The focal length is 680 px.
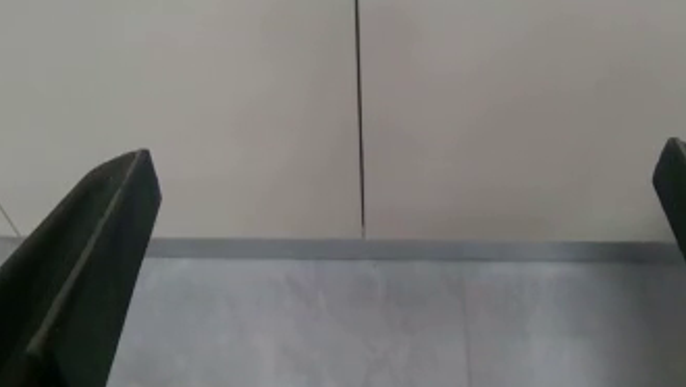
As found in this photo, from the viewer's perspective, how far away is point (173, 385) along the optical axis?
2.858ft

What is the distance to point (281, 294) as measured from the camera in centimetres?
95.6

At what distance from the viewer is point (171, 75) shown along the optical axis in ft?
2.136

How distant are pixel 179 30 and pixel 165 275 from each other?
46.9 centimetres

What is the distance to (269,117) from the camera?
685 mm

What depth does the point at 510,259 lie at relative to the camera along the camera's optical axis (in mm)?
963

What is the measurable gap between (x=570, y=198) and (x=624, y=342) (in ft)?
0.803

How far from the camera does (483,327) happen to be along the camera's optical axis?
901 mm

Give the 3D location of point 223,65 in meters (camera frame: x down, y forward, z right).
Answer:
(-0.120, 0.639, -0.111)

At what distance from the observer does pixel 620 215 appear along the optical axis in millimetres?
783

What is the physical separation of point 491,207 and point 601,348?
0.860 ft

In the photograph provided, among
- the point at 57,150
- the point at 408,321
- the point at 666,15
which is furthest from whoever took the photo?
the point at 408,321

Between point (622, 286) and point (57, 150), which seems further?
point (622, 286)

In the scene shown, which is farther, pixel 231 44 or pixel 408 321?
pixel 408 321

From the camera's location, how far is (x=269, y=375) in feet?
2.870

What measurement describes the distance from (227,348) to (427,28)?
51.8cm

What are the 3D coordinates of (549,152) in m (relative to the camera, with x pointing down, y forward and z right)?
(-0.043, 0.708, 0.218)

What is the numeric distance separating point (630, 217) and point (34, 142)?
67.5cm

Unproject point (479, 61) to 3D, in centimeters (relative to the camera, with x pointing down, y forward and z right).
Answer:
(-12.1, 62.0, 12.5)

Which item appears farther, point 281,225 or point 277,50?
point 281,225

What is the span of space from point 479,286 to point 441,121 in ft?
1.126

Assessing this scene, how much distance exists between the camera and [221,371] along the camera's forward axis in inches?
34.74

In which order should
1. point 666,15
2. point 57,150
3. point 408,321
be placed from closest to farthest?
point 666,15 < point 57,150 < point 408,321
